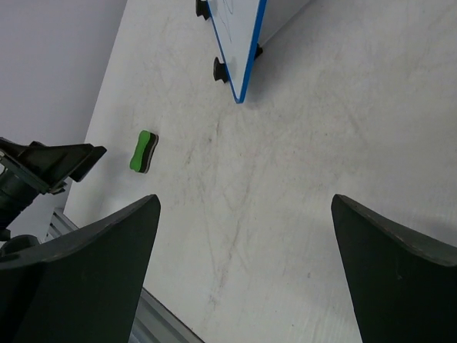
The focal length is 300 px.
Question: how far ahead along the gripper direction is the green eraser
Answer: Estimated 27.9 cm.

Question: How far must the arm move sideways so the gripper is aligned with the whiteboard seen at x=236, y=1?
Answer: 1.0 cm to the left, approximately.

Question: How far sideways must you move the gripper to be aligned with the green eraser?
Answer: My estimate is 16.7 cm to the left.

